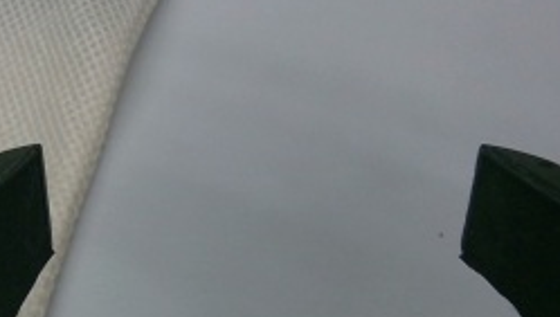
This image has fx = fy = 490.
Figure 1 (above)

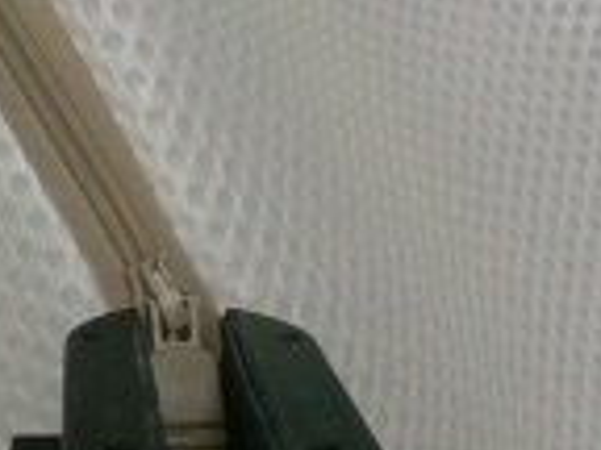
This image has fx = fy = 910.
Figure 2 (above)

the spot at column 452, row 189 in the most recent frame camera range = 16 centimeters
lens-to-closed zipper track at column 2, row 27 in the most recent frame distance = 10 centimeters
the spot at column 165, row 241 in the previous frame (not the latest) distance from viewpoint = 18 centimeters
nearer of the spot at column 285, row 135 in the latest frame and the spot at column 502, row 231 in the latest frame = The spot at column 285, row 135 in the latest frame
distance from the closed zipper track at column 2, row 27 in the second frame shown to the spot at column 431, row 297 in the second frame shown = 8 centimeters
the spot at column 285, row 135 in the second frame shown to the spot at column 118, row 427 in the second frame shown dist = 6 centimeters
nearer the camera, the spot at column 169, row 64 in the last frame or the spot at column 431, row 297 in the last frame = The spot at column 169, row 64 in the last frame
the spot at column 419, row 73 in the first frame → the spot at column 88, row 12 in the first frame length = 16 centimeters
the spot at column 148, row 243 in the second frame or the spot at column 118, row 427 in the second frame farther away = The spot at column 148, row 243 in the second frame
